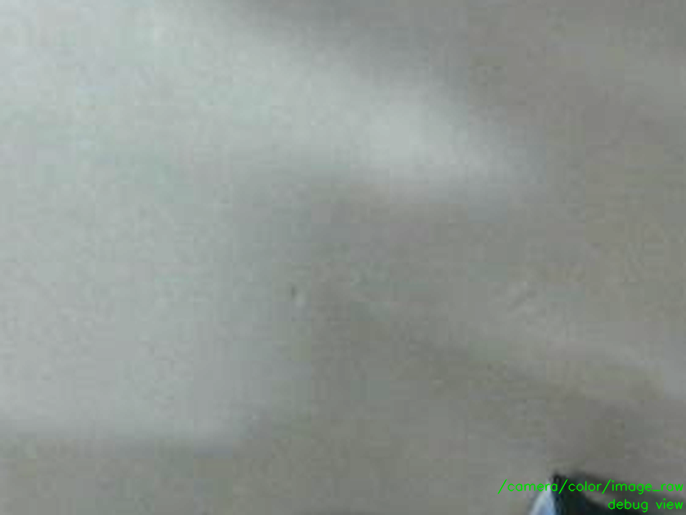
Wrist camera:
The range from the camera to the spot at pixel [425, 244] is 16.4 cm.
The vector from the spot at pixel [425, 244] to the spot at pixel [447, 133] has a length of 1.6 cm.
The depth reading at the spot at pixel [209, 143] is 16.6 cm.
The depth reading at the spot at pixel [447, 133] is 16.1 cm.
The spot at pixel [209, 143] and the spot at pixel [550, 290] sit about 5.3 cm from each other.
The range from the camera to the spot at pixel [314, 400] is 17.1 cm.
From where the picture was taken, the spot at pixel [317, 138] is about 16.4 cm away.
